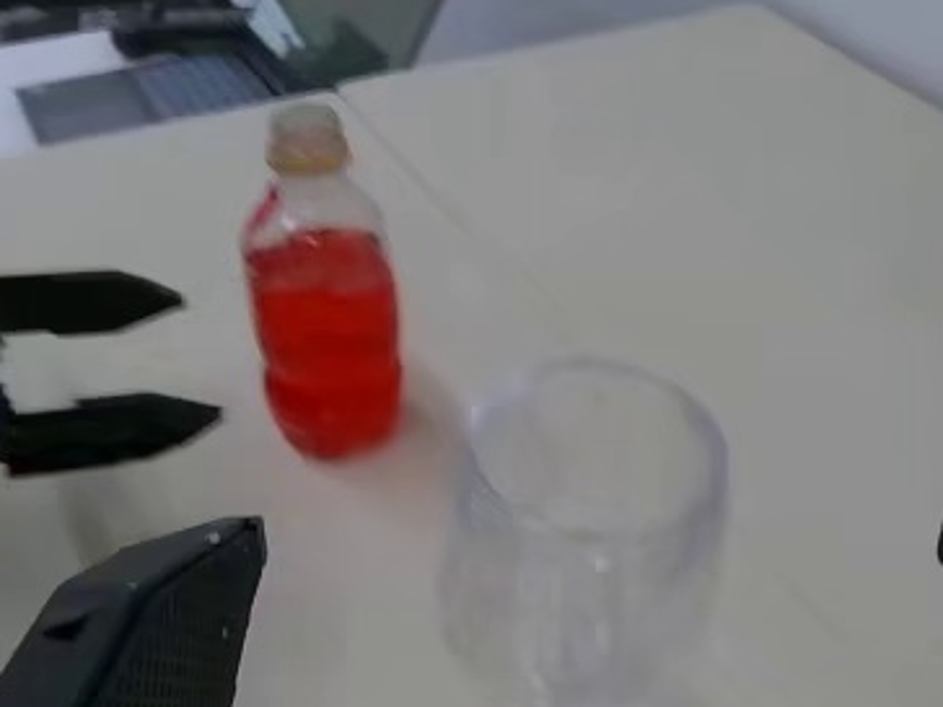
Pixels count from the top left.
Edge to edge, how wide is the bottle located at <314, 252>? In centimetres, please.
5.6
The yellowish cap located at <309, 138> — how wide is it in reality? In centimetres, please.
2.8
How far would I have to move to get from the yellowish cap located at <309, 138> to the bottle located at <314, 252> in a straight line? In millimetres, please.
42
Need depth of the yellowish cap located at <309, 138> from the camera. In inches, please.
14.8
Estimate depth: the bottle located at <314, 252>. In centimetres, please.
39.0
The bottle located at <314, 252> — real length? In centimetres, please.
14.9
